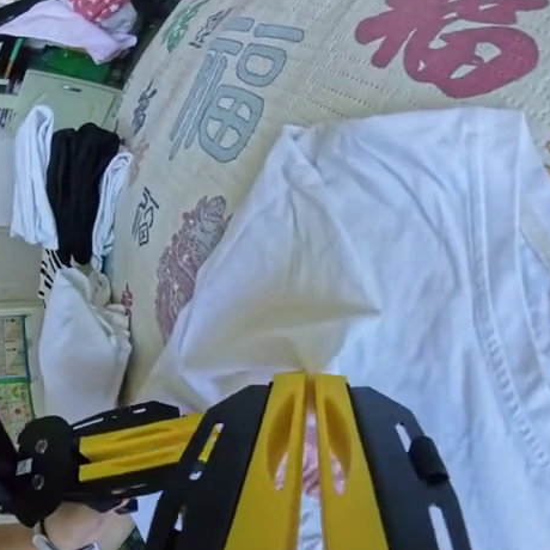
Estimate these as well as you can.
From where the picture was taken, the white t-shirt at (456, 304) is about 11.9 centimeters away.
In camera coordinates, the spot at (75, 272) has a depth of 37.3 centimeters.
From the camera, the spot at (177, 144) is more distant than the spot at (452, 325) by 18.6 centimeters.
